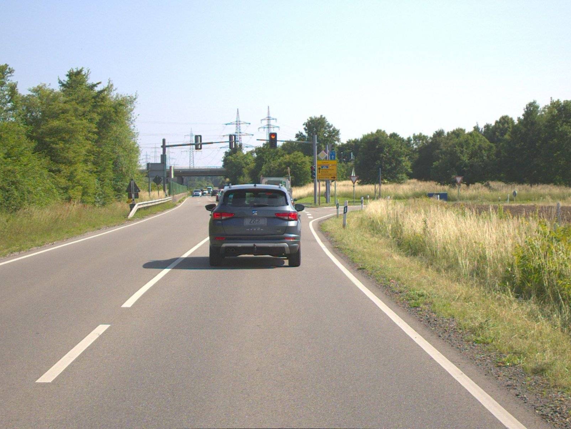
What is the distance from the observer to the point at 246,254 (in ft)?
76.6

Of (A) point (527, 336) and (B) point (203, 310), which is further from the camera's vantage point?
(B) point (203, 310)

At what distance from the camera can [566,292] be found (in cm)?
1652

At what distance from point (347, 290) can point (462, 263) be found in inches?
268

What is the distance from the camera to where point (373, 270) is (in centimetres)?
2290

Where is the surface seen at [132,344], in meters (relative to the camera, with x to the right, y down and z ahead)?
(-1.48, 1.25, 11.86)

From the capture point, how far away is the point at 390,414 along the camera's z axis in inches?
328

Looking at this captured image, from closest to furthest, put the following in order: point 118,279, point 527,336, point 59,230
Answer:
point 527,336 → point 118,279 → point 59,230

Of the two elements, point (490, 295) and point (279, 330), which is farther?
point (490, 295)

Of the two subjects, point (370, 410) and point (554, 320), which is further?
point (554, 320)

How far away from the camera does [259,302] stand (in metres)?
16.3

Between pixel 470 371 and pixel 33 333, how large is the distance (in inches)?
188

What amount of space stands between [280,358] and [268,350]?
76 centimetres

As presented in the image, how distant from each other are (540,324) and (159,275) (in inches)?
352

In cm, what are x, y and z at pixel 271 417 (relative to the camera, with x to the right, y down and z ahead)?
(-9, 134, 816)

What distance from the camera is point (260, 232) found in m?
22.8

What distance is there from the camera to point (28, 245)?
29866 millimetres

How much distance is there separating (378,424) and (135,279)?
12.5 meters

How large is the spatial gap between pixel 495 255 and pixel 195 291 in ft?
20.4

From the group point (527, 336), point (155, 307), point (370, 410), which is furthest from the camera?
point (155, 307)

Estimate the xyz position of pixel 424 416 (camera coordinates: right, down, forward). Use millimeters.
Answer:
(947, 1364, 8346)

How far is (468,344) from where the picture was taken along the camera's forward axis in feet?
39.6

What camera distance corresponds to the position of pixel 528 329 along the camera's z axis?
13.5 m
